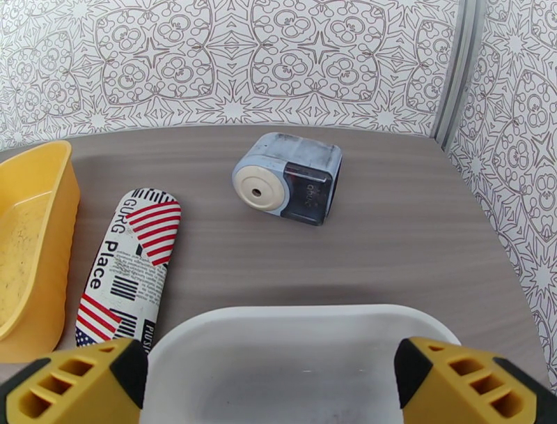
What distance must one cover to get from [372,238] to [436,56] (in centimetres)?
33.9

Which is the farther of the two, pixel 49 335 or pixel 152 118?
pixel 152 118

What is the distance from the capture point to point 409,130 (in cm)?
45.1

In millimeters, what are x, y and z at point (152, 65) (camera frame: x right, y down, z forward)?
(-181, -218, 357)

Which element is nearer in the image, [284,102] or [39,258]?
[39,258]

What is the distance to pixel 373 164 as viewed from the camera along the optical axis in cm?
33.5

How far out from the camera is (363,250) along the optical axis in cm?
24.1

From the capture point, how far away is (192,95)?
1.308 ft

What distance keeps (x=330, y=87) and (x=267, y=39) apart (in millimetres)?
119

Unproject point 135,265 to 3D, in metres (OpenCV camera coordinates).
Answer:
(-0.100, 0.035, 0.189)

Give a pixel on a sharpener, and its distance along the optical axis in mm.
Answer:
(289, 178), 238 mm

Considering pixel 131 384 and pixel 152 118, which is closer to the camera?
pixel 131 384

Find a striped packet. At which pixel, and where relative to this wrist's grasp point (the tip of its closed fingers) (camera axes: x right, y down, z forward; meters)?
(129,268), offset (-0.105, -0.011, 0.095)

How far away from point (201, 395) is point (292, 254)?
13.1cm

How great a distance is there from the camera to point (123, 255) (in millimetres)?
189

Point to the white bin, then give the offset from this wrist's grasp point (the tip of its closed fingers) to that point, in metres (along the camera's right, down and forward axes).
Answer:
(292, 363), offset (0.007, 0.042, 0.073)

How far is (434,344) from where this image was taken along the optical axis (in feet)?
0.261

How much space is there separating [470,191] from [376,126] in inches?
7.70

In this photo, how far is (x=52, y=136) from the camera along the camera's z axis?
0.403 metres

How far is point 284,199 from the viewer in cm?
25.2
